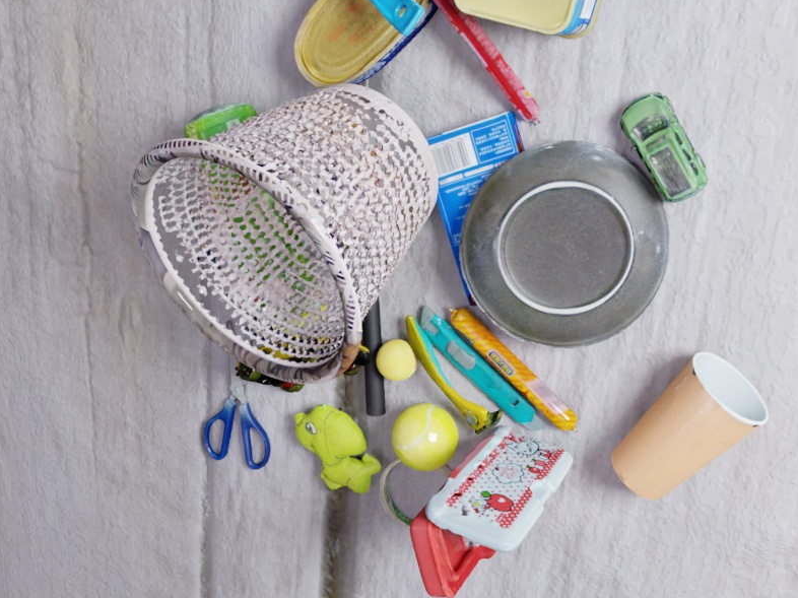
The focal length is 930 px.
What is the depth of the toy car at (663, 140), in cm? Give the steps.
Edge pixels: (637, 99), (690, 197)
Actual size parallel to the image plane ≈ 9.0 cm
Apparent size = √((690 − 637)² + (197 − 99)²) = 111 px
Depth = focal length × actual size / apparent size = 930 × 9.0 / 111 = 75.4 cm
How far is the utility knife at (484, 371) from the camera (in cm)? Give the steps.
Edge pixels: (417, 312), (537, 430)
Actual size parallel to the image plane ≈ 16.0 cm
Apparent size = √((537 − 417)² + (430 − 312)²) = 168 px
Depth = focal length × actual size / apparent size = 930 × 16.0 / 168 = 88.6 cm
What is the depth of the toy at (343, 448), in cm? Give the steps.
Edge pixels: (313, 408), (365, 493)
Actual size parallel to the image plane ≈ 10.4 cm
Apparent size = √((365 − 313)² + (493 − 408)²) = 100 px
Depth = focal length × actual size / apparent size = 930 × 10.4 / 100 = 96.7 cm
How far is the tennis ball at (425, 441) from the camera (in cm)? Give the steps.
Edge pixels: (425, 402), (425, 471)
Actual size parallel to the image plane ≈ 6.7 cm
Apparent size = 471 − 402 = 69 px
Depth = focal length × actual size / apparent size = 930 × 6.7 / 69 = 90.3 cm
